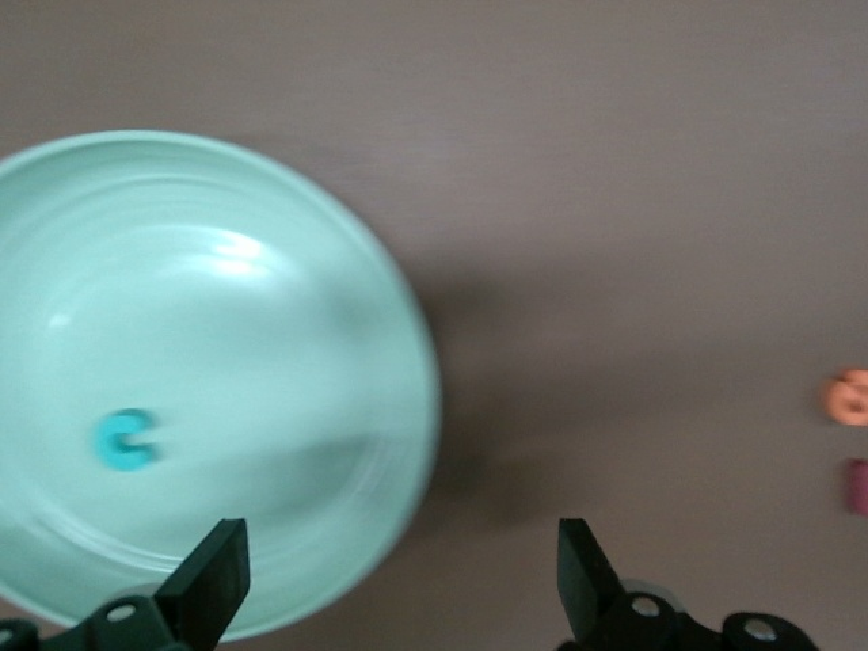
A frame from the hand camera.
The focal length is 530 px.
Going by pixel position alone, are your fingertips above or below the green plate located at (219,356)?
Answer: below
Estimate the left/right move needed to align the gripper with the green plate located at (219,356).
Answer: 7.9 cm left
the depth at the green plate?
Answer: roughly 21.2 cm
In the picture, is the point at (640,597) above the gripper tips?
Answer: no
